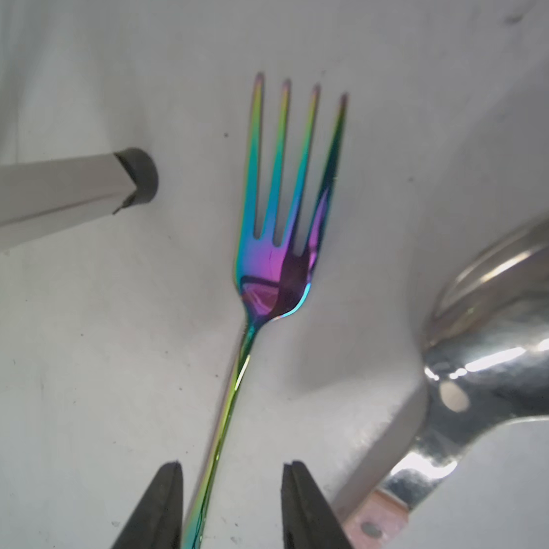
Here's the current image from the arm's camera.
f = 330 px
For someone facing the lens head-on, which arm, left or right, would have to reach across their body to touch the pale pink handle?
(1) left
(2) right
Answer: (2) right
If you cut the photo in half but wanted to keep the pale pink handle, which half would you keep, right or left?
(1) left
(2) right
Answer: (2) right
